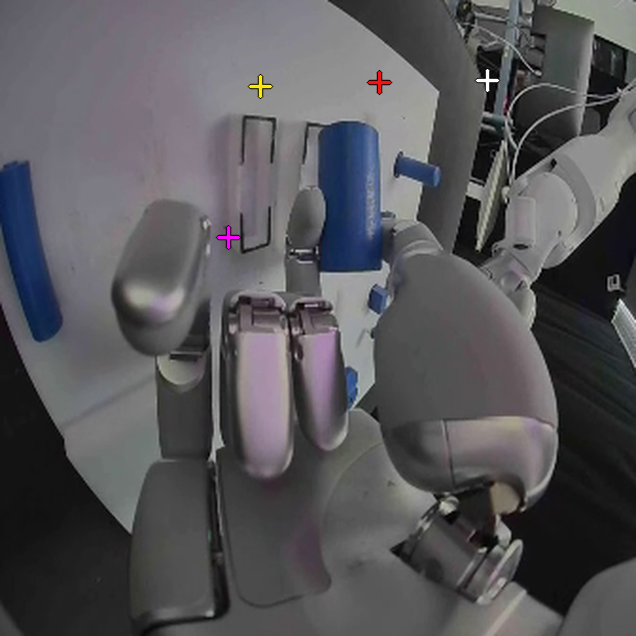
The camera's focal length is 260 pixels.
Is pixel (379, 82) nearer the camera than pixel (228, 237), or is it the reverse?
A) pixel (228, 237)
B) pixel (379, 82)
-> A
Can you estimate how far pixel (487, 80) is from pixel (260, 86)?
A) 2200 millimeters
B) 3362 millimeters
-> A
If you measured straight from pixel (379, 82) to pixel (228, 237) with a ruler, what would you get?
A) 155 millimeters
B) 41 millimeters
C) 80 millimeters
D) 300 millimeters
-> A
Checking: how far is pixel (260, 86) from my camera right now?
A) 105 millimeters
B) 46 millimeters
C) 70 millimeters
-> A
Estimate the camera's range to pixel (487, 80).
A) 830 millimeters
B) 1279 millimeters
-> B
